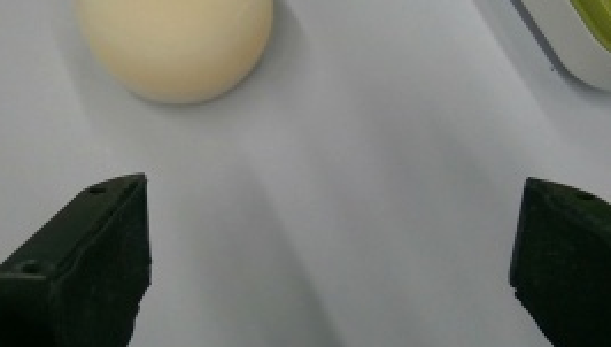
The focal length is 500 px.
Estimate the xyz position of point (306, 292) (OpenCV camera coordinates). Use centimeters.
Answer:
(0.0, 4.0, 16.8)

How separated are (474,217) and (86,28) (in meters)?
0.15

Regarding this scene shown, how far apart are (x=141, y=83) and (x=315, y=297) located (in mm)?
91

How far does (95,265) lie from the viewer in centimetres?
7.1

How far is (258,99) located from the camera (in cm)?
18.6

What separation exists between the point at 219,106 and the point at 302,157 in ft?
0.12

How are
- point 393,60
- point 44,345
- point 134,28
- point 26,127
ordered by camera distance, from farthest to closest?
point 393,60, point 26,127, point 134,28, point 44,345

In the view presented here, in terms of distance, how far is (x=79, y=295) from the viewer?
6.7 cm

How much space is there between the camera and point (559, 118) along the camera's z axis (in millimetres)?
196

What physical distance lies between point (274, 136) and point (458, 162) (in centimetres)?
6.8

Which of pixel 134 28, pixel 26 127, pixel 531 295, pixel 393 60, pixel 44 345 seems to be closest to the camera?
pixel 44 345

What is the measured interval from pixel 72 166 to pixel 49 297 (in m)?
0.12

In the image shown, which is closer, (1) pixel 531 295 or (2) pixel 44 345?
(2) pixel 44 345

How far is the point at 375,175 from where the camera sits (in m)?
0.18

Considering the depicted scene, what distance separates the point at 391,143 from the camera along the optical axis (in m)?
0.19

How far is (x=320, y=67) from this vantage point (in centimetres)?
19.2

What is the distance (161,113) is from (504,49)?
0.14 m

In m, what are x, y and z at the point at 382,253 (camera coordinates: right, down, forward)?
(0.026, 0.028, 0.175)

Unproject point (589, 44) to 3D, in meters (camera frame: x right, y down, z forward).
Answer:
(0.101, -0.046, 0.182)

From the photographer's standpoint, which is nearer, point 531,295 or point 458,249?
point 531,295

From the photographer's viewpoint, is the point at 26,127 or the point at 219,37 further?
the point at 26,127

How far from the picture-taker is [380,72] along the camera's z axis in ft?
0.64

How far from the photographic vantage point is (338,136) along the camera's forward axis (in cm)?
18.5
